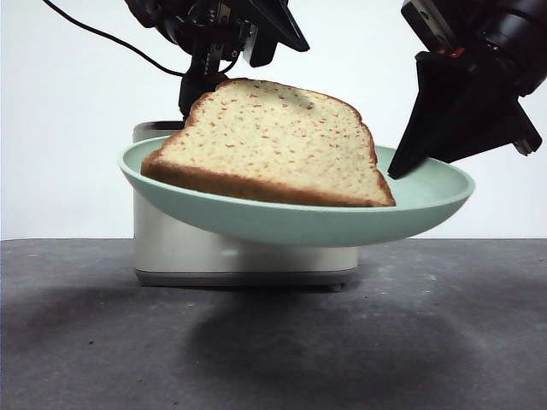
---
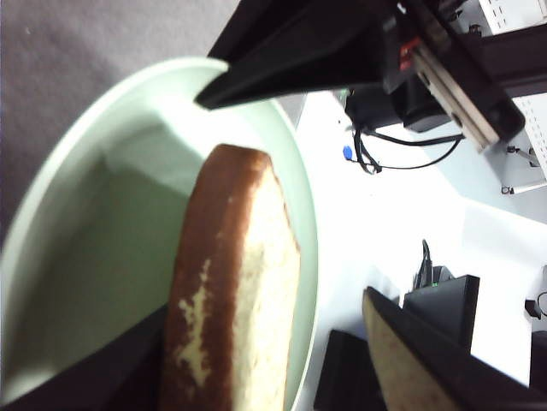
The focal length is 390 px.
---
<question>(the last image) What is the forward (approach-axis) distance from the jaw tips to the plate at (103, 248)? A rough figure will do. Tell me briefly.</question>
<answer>Roughly 2 centimeters ahead of the tips.</answer>
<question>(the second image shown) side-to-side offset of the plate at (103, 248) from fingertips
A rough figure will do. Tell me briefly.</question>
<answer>My estimate is 6 centimeters left.</answer>
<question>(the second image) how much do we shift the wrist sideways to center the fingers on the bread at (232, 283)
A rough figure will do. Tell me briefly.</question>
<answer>About 1 centimeter left.</answer>
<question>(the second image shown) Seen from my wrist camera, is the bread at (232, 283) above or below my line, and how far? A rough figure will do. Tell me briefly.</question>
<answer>A correction of 3 centimeters up.</answer>
